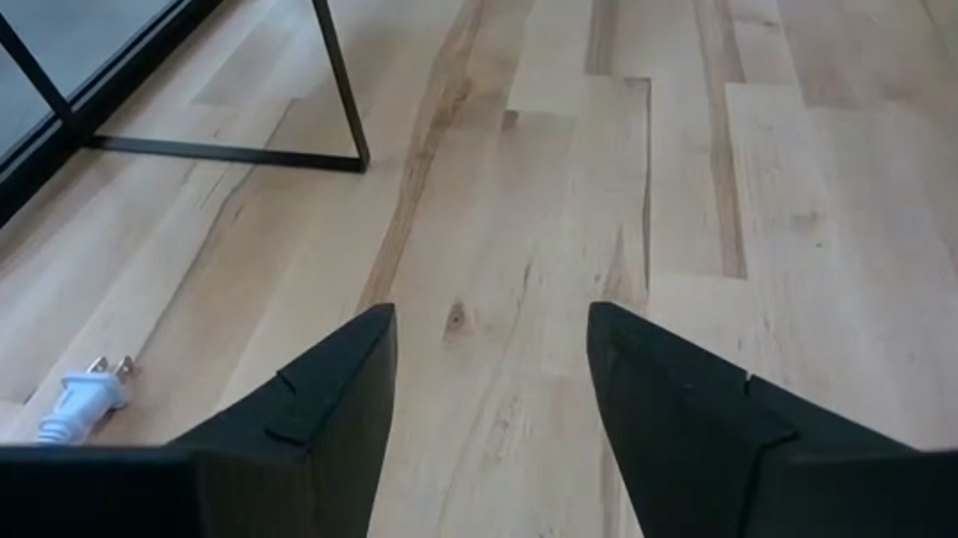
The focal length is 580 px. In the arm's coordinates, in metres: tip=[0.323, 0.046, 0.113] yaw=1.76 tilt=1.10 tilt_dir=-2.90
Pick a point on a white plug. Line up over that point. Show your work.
White plug: pixel (95, 394)
Spot straight below the gripper: (509, 522)
Error right in the picture ≈ -0.165 m
Error up in the picture ≈ 0.047 m
Picture right, in the arm's axes = (cos(yaw), sin(yaw)) = (cos(1.76), sin(1.76)) = (-0.188, 0.982)
Picture up, in the arm's axes = (-sin(yaw), cos(yaw)) = (-0.982, -0.188)
Move = error right * picture right + error up * picture up = -0.165 * (-0.188, 0.982) + 0.047 * (-0.982, -0.188) = (-0.015, -0.171) m
Target = tip + move = (0.323, 0.046) + (-0.015, -0.171) = (0.308, -0.125) m
Length of the move = sqrt((-0.015)^2 + (-0.171)^2) = 0.172 m
Lined up already (within 0.02 m)? 0.172 >= 0.02, so no
